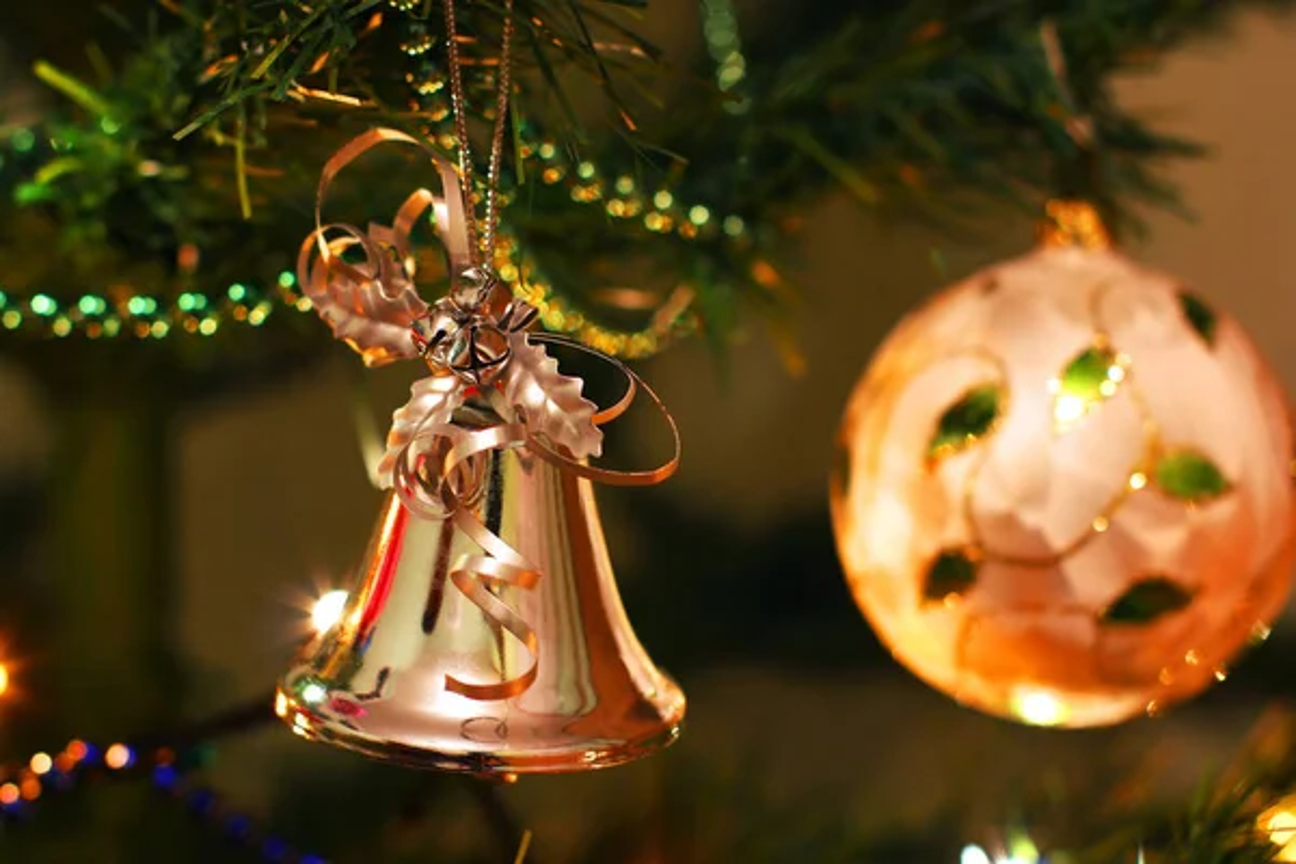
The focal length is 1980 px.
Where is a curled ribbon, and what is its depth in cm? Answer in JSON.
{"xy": [459, 372], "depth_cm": 27.4}
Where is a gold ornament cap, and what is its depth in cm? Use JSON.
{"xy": [1072, 227], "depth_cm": 36.4}
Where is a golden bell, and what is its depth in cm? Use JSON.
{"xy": [489, 642], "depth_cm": 27.5}
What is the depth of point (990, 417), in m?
0.334
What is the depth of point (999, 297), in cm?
34.4
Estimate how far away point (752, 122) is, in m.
0.362
